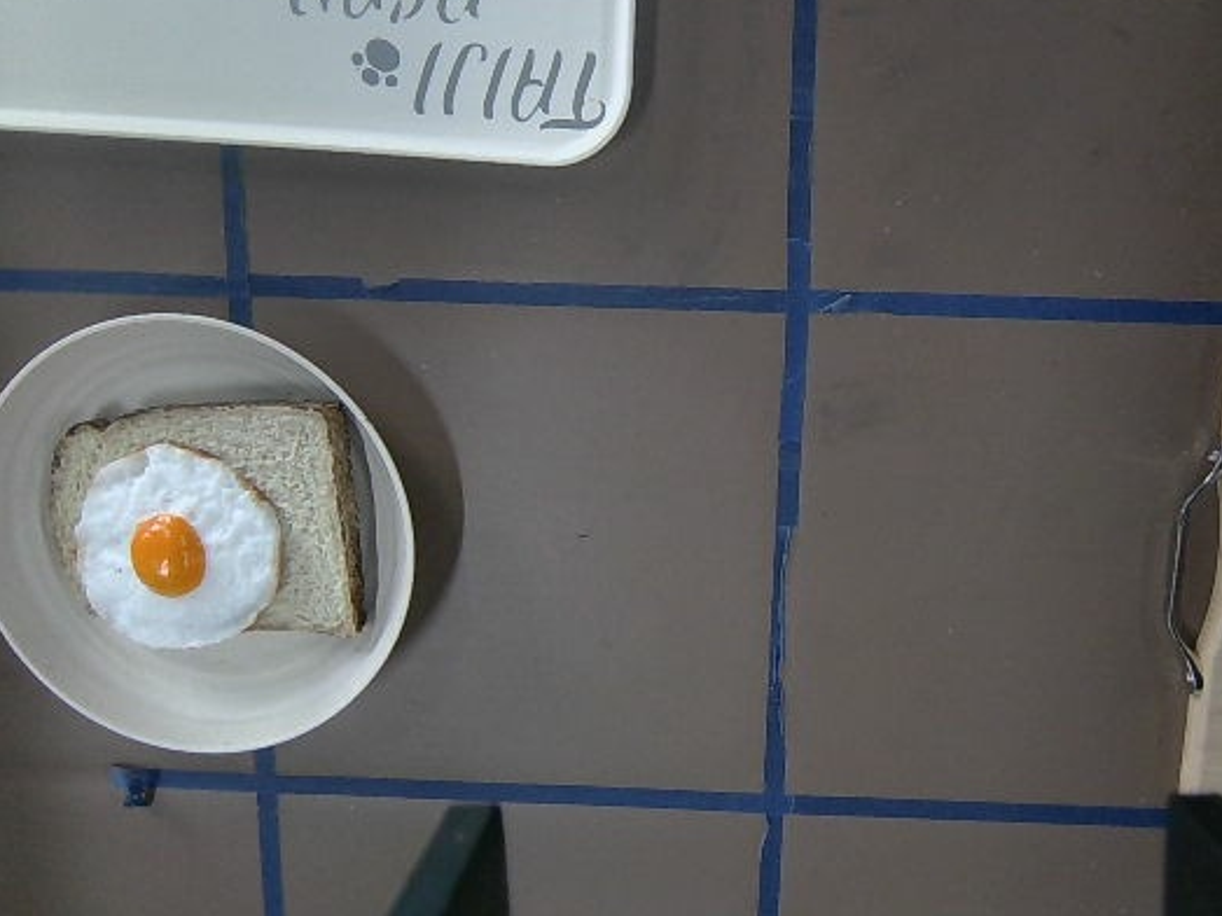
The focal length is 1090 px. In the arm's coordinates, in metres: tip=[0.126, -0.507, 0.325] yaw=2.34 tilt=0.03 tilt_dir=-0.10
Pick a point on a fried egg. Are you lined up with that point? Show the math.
Fried egg: pixel (178, 538)
Where the gripper would land: (793, 466)
Gap right in the picture ≈ -0.264 m
Gap up in the picture ≈ -0.021 m
Picture right, in the arm's axes = (cos(yaw), sin(yaw)) = (cos(2.34), sin(2.34)) = (-0.696, 0.718)
Picture up, in the arm's axes = (-sin(yaw), cos(yaw)) = (-0.718, -0.696)
Move = gap right × picture right + gap up × picture up = -0.264 × (-0.696, 0.718) + (-0.021) × (-0.718, -0.696) = (0.199, -0.175) m
Goal = tip + move = (0.126, -0.507) + (0.199, -0.175) = (0.325, -0.682) m
Length of the move = √(0.199² + (-0.175)²) = 0.265 m
Lined up (within 0.02 m)? 0.265 ≥ 0.02, so no
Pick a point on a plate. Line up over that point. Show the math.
Plate: pixel (253, 690)
Where the gripper would land: (793, 466)
Gap right in the picture ≈ -0.251 m
Gap up in the picture ≈ -0.100 m
Picture right, in the arm's axes = (cos(yaw), sin(yaw)) = (cos(2.34), sin(2.34)) = (-0.696, 0.718)
Picture up, in the arm's axes = (-sin(yaw), cos(yaw)) = (-0.718, -0.696)
Move = gap right × picture right + gap up × picture up = -0.251 × (-0.696, 0.718) + (-0.100) × (-0.718, -0.696) = (0.246, -0.111) m
Goal = tip + move = (0.126, -0.507) + (0.246, -0.111) = (0.372, -0.618) m
Length of the move = √(0.246² + (-0.111)²) = 0.270 m
Lined up before the move (within 0.02 m)? 0.270 ≥ 0.02, so no
